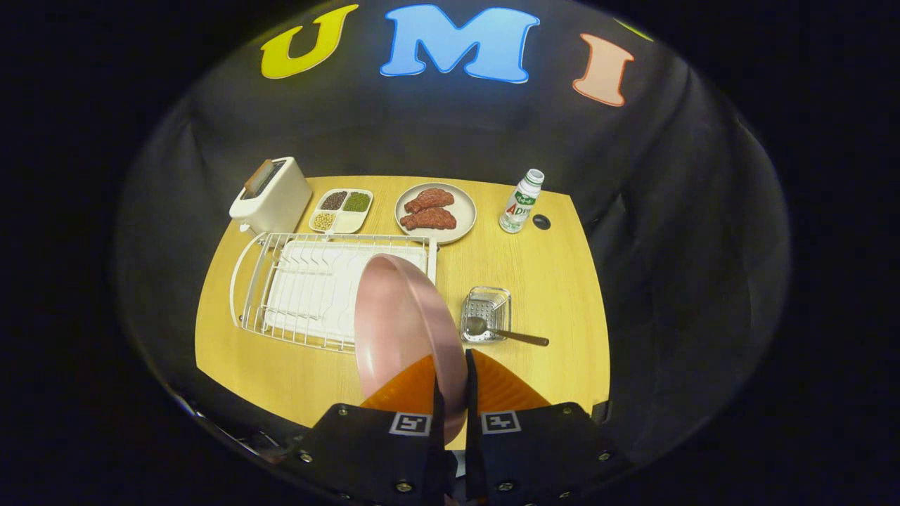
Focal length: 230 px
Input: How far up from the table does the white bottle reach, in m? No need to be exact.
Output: It stands 0.19 m high.
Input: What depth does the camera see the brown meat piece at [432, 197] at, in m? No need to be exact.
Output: Depth: 0.57 m.
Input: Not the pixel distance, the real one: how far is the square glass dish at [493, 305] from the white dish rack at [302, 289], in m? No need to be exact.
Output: Best guess: 0.41 m.
